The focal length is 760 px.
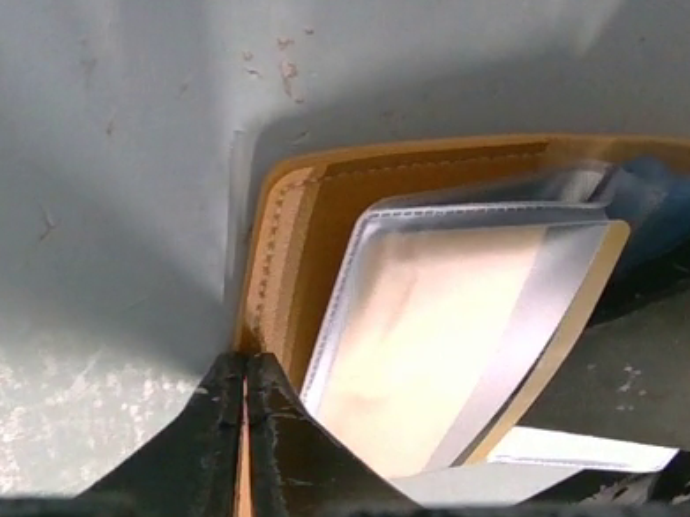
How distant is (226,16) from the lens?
0.347 ft

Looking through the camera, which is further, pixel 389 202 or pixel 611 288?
pixel 611 288

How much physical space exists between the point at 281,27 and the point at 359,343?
6.3 cm

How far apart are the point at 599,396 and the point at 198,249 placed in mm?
102

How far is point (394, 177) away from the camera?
139mm

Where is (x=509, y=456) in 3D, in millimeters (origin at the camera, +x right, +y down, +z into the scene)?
(42, 52, 204)

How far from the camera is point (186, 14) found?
102 millimetres

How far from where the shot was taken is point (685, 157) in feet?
0.64

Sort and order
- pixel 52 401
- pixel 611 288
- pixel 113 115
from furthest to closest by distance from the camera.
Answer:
pixel 611 288, pixel 52 401, pixel 113 115

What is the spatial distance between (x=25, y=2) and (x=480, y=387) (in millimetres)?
120

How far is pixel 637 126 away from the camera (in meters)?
0.18

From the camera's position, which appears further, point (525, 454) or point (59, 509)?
point (525, 454)

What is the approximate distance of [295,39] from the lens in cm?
11.5

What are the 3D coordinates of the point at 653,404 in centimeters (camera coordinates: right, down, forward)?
(6.9, 3.3, 18.0)

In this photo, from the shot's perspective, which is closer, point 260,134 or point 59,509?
point 59,509

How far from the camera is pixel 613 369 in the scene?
17.3 centimetres

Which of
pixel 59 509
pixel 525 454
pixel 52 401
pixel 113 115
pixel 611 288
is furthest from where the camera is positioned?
pixel 525 454

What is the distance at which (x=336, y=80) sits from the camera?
12.4 centimetres

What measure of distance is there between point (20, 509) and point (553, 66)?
5.51 inches

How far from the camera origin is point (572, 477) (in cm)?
30.5

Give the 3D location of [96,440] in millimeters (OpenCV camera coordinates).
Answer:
(-48, 35, 140)

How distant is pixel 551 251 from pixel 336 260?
40mm

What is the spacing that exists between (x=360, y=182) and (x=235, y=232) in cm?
2.4
